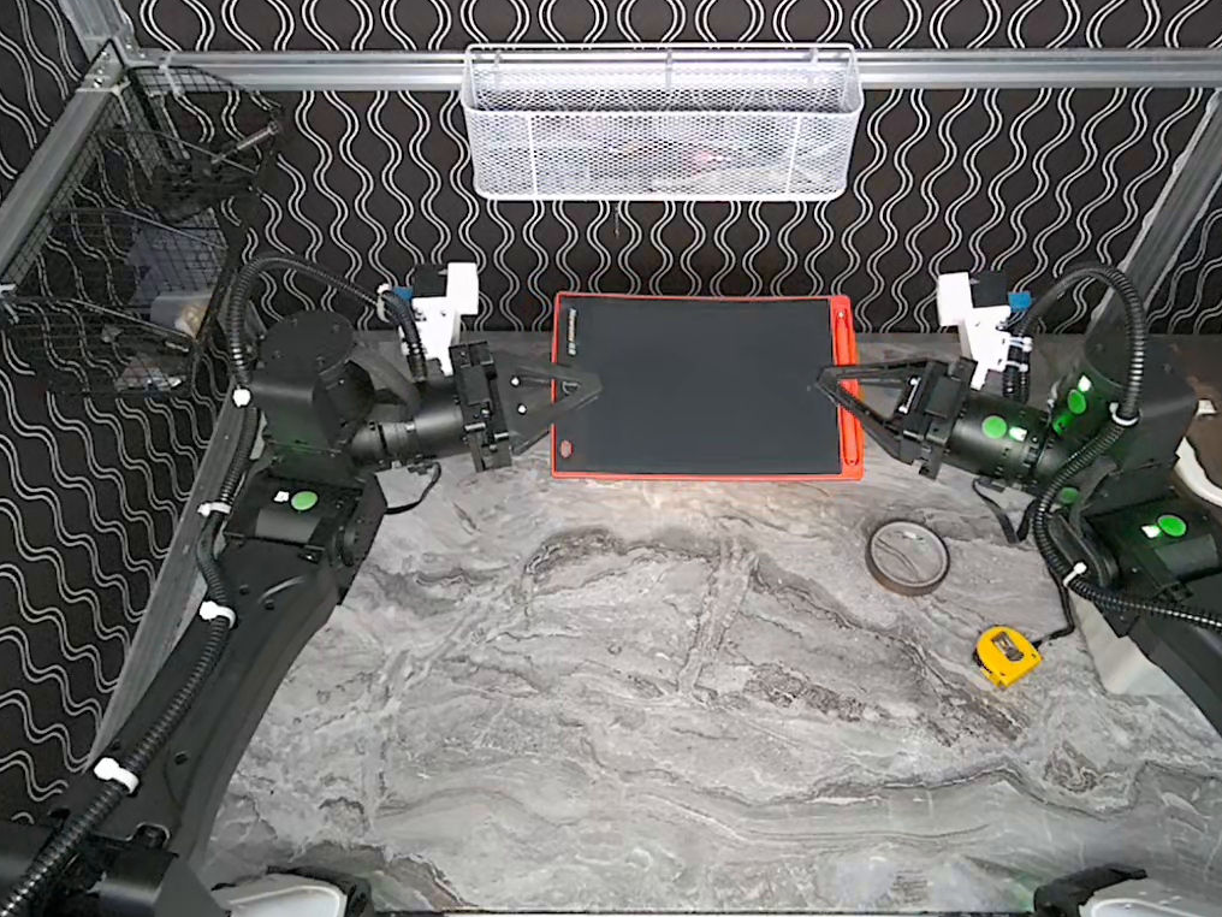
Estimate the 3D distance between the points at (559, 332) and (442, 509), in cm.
46.0
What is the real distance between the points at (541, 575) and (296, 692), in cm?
27.7
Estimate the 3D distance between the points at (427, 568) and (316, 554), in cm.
48.3
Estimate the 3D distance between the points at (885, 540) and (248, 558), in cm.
72.3
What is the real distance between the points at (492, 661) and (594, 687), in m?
0.111
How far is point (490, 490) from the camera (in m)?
1.070
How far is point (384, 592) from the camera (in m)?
0.985
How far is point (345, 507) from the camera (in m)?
0.558
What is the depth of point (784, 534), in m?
1.037
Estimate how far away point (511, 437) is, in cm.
60.9
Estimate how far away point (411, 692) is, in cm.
91.6
